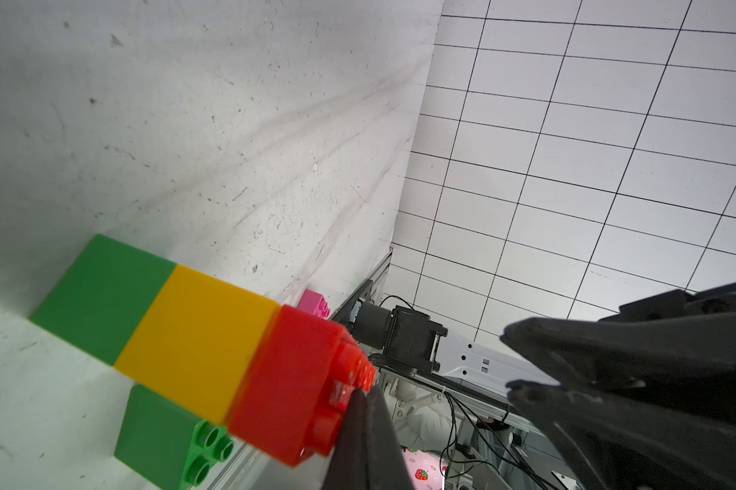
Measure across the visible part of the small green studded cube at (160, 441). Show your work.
Actual size ≈ 4.5 cm
Edge pixels: (123, 422), (211, 467)
Apparent size = √((211 − 123)² + (467 − 422)²) = 99 px
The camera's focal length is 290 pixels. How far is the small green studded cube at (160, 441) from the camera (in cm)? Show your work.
Depth = focal length × actual size / apparent size = 290 × 4.5 / 99 = 13.2 cm
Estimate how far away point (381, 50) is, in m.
0.320
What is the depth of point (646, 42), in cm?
51.2
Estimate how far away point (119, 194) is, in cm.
10.4
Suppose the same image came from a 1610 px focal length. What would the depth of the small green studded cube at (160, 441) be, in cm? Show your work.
Depth = focal length × actual size / apparent size = 1610 × 4.5 / 99 = 73.2 cm
